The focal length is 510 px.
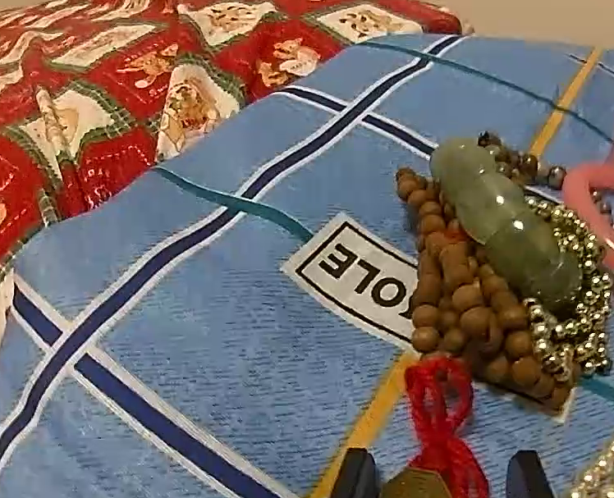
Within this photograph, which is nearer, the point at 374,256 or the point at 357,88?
the point at 374,256

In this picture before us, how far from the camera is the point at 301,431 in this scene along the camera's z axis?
0.395ft

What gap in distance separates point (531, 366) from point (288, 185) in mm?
109

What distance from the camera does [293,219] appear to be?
0.571 ft

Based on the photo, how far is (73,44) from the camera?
15.54 inches

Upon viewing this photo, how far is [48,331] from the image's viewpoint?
0.443ft

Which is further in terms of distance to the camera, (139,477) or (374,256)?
(374,256)

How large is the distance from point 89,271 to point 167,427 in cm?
5.9

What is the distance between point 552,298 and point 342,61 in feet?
0.616

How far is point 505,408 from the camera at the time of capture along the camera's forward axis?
125 mm

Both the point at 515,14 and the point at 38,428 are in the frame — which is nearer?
the point at 38,428

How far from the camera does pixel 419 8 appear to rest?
0.448 m

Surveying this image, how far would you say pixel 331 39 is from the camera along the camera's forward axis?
349 millimetres

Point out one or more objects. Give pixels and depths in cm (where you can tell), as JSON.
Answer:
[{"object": "blue checked cloth", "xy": [171, 344], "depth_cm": 13.3}, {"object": "gold bead chain", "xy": [597, 309]}, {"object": "red cord", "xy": [446, 427]}, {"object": "wooden bead string", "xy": [474, 303]}, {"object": "green jade bangle", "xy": [511, 226]}]

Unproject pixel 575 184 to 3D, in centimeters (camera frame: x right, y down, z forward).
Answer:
(9.8, -2.8, 17.0)

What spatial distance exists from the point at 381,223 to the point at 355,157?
0.126ft

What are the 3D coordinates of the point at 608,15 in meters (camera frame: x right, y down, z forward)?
(0.704, -0.635, 1.023)

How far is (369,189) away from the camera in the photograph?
7.53 inches
